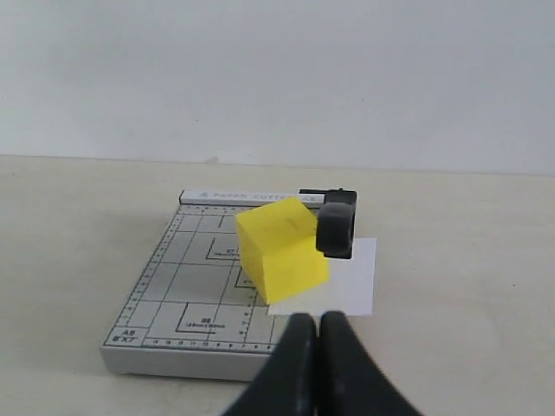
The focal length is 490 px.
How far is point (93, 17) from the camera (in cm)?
60.8
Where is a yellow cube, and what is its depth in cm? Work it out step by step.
Position in the image: (283, 261)
Edges: (267, 204), (294, 293)
Size in pixels = sqrt((294 - 267)**2 + (293 - 204)**2) = 93 px
Real size ~ 8.4 cm
Depth = focal length * real size / size in pixels = 490 * 8.4 / 93 = 44.3 cm
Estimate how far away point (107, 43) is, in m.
0.627
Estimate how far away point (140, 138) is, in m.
0.704
